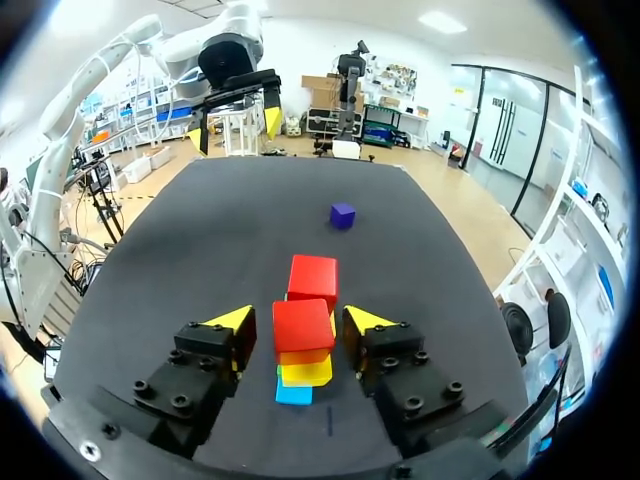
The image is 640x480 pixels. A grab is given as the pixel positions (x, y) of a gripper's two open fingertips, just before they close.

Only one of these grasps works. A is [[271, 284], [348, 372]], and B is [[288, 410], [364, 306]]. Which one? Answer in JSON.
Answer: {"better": "A", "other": "slips"}

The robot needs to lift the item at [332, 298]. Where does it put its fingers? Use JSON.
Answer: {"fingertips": [[261, 323], [346, 329]]}

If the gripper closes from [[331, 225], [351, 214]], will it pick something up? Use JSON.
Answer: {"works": true}

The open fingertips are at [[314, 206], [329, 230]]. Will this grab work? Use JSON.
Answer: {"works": false, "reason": "misses"}

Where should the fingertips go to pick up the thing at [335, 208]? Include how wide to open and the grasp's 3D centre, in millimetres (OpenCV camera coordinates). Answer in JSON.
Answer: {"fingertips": [[321, 217], [361, 220]], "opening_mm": 72, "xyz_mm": [61, -24, 363]}

